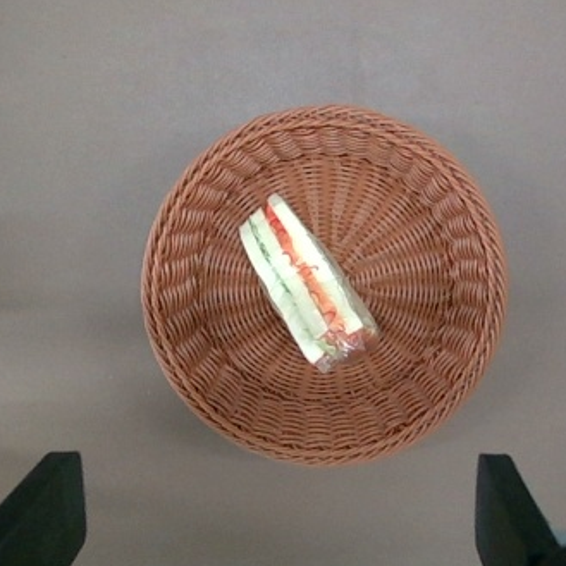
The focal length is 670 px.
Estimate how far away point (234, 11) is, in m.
0.563
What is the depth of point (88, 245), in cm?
58.2
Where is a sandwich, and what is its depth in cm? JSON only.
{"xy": [305, 277], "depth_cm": 49.6}
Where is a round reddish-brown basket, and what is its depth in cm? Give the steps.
Pixel: (193, 343)
Edges: (141, 284), (506, 284)
Size in the image = 506 - 141 = 365 px
Physical size ≈ 29.3 cm
Distance from the camera = focal length × physical size / size in the image = 670 × 29.3 / 365 = 53.8 cm
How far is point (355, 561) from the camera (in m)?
0.622
